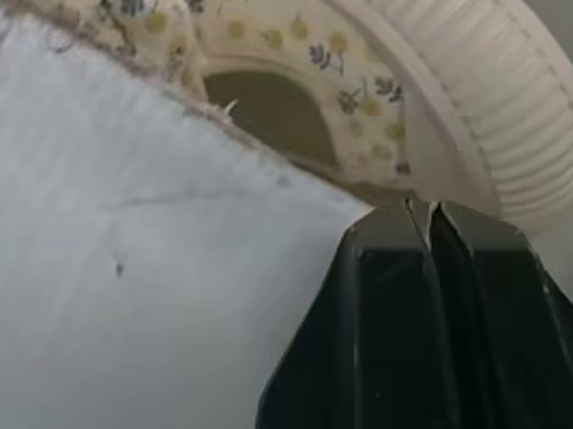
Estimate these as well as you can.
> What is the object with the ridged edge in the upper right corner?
It looks like a white disposable plate with a fluted rim.
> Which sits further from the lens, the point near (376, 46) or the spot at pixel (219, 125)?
The point near (376, 46)
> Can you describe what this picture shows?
A dark gripper reaches in from the lower right beside a large plain white surface, with a cream patterned item and a ridged, white, plate-like rim behind it.
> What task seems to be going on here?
The gripper seems to be at the edge of the white surface, near the patterned item and the plate-like rim, but the exact task isn't clear.
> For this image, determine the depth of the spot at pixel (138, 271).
10.8cm
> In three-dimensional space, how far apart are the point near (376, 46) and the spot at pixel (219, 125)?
6.8cm
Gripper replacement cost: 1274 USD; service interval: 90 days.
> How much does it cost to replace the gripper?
Replacing the gripper costs 1274 USD.
